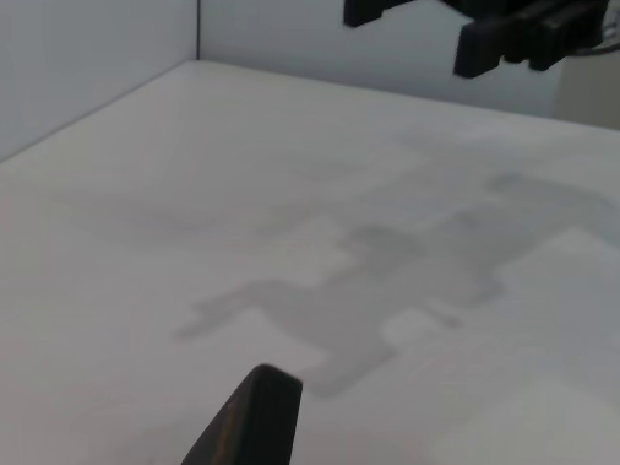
- Which is closest to the camera between pixel (48,398) and pixel (507,129)?
= pixel (48,398)
- Depth estimate for pixel (436,399), please. (Unit: metres)
= 0.360
- So how much further back is pixel (326,173) than pixel (23,388), then, in metres?
= 0.251
- Estimate the distance that separates pixel (23,388) and pixel (48,398). (Unit: metres)
= 0.014
